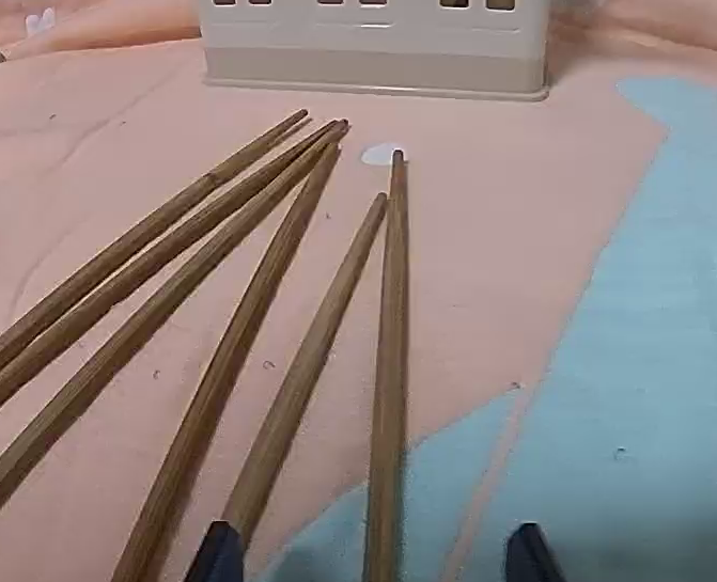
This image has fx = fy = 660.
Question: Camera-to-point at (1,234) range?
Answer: 0.260 meters.

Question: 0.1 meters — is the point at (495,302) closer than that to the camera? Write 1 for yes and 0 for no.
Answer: 0

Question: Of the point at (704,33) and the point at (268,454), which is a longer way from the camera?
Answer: The point at (704,33).

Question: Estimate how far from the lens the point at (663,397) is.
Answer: 0.169 meters.

